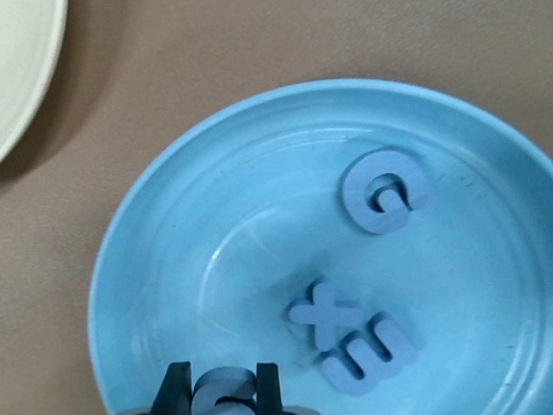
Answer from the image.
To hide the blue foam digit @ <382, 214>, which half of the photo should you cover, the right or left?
right
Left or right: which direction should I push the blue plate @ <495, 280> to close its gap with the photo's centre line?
left
